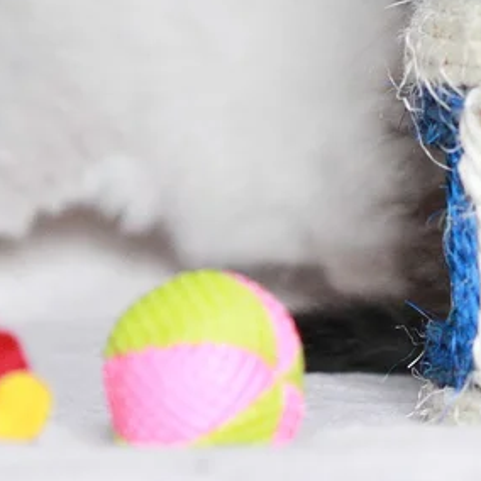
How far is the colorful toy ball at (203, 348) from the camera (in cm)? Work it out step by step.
Opposite edges: (104, 358), (304, 358)
Real span ≈ 3.4 cm
Span in the image = 304 − 104 = 200 px
Focal length ≈ 3730 px
Distance from the camera = focal length × real span ÷ span in the image = 3730 × 3.4 ÷ 200 = 63.4 cm
